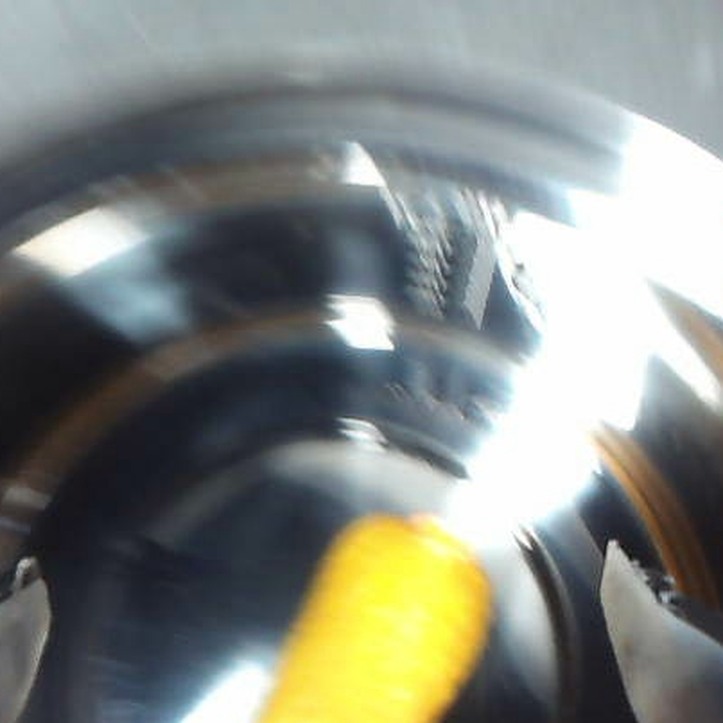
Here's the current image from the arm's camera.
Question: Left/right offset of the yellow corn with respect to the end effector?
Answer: Right: 0.7 centimetres.

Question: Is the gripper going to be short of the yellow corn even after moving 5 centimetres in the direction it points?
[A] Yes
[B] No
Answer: B

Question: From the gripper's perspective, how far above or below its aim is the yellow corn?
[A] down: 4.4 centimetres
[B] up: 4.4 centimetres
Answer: A

